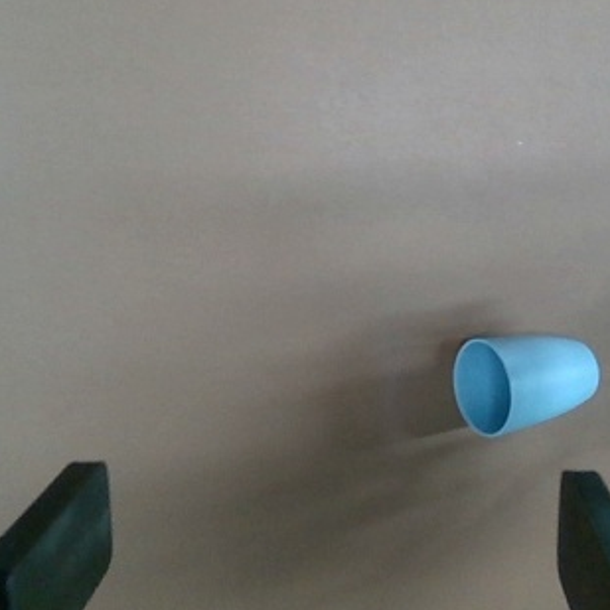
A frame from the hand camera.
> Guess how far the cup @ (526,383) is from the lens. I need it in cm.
In this image, the depth of the cup @ (526,383) is roughly 57.4cm.
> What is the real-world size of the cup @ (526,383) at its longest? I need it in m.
Taking its longest dimension, the cup @ (526,383) measures about 0.119m.
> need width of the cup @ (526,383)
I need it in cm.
The span of the cup @ (526,383) from edge to edge is 7.1cm.
